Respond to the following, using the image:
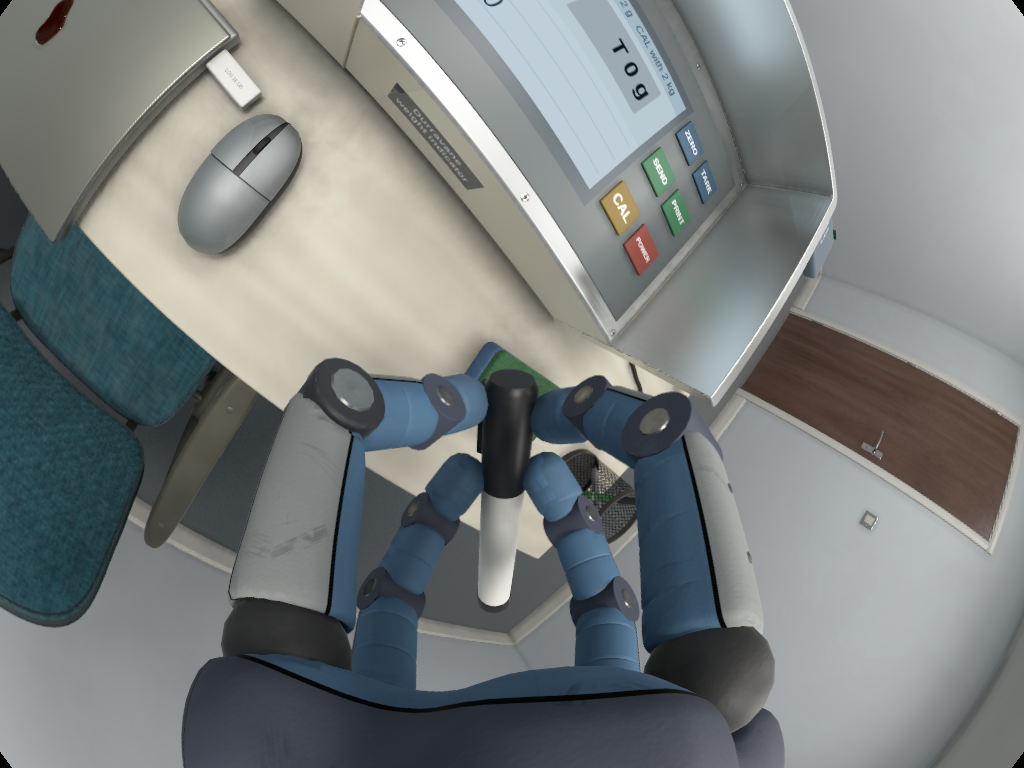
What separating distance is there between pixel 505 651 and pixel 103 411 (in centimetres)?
229.1

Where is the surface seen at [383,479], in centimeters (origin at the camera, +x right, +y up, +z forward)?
(-43.0, -32.0, 119.7)

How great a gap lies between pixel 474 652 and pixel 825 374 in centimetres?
269.0

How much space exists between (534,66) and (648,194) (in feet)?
0.42

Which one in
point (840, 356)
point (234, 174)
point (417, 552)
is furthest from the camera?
point (840, 356)

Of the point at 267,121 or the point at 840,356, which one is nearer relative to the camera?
the point at 267,121

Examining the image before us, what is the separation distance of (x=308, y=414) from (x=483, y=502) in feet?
0.32

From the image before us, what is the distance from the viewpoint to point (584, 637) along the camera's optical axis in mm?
95

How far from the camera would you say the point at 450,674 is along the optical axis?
4.487 ft

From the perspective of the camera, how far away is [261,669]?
0.084 feet

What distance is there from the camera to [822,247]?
0.43m

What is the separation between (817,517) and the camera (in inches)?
58.52

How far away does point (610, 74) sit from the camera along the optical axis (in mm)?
195

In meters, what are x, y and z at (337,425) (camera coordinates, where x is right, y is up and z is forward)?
(-0.032, -0.008, 0.065)

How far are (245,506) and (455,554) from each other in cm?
89.2

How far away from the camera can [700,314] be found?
0.848 feet

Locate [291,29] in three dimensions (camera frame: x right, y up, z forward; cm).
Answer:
(-15.9, 25.5, 15.4)

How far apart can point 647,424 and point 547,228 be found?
186 millimetres

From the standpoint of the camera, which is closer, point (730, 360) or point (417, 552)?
point (417, 552)

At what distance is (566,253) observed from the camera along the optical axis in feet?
0.79

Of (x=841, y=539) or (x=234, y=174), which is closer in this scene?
(x=234, y=174)

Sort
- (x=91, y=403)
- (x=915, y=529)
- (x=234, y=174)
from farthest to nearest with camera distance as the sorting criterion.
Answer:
(x=915, y=529) > (x=91, y=403) > (x=234, y=174)

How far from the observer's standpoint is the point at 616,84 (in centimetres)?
20.1
